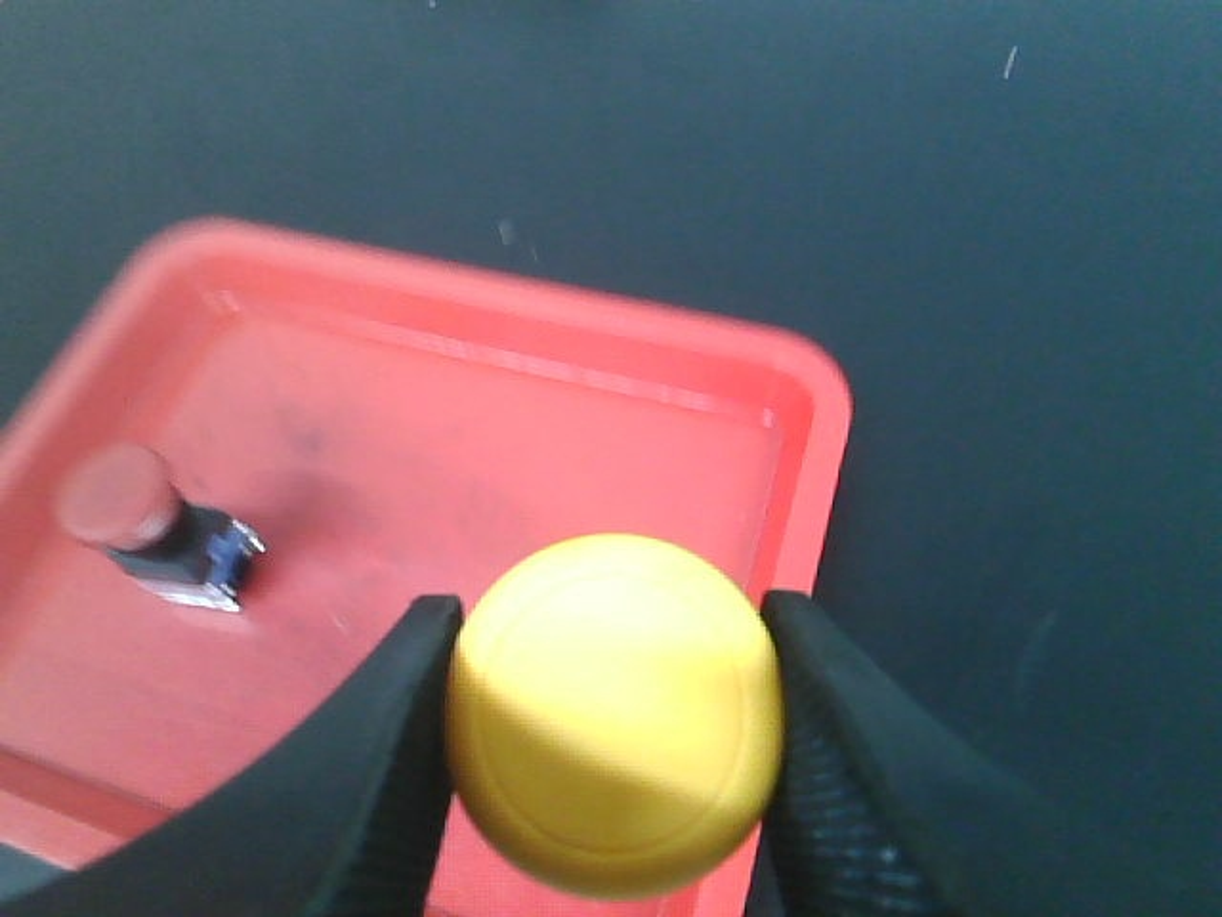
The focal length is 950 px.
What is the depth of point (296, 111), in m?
0.533
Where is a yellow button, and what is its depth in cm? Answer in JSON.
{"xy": [613, 711], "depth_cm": 9.2}
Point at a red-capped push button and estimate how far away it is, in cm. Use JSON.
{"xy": [121, 505], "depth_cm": 32.1}
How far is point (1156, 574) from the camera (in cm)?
35.9
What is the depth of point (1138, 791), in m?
0.323
